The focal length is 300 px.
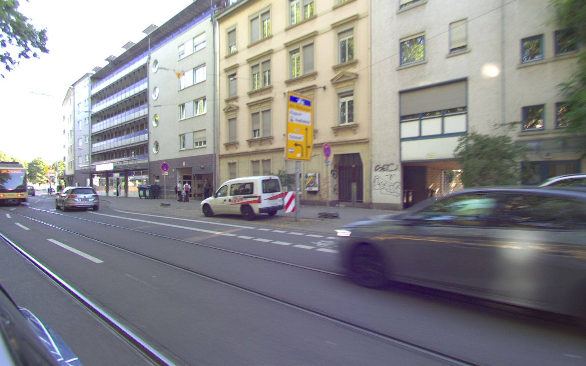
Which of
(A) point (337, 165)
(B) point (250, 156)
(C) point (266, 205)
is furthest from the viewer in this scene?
(B) point (250, 156)

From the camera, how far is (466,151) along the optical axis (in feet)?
37.8

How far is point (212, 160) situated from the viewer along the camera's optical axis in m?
24.8

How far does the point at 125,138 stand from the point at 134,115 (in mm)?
3455

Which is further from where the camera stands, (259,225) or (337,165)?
(337,165)

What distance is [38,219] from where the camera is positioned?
542 inches

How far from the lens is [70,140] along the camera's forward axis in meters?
54.8

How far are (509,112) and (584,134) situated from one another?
2.40 m

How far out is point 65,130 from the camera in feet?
198

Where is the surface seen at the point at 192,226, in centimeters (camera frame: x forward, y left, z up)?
(1065, 335, -151)

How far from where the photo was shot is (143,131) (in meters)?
33.7

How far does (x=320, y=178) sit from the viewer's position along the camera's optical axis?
58.9 ft

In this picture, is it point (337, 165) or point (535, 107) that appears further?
point (337, 165)

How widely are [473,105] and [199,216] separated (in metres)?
12.8

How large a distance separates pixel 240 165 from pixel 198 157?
217 inches

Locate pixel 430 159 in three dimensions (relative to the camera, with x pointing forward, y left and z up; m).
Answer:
(14.72, -6.88, 1.05)

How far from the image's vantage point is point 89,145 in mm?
45280

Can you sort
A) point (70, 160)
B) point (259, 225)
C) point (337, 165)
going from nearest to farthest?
point (259, 225) → point (337, 165) → point (70, 160)

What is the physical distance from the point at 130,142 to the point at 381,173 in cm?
3150

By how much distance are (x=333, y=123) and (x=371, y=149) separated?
289 cm

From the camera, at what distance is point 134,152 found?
35.4 m

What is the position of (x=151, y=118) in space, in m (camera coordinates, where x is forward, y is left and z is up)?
(32.18, 14.50, 6.49)
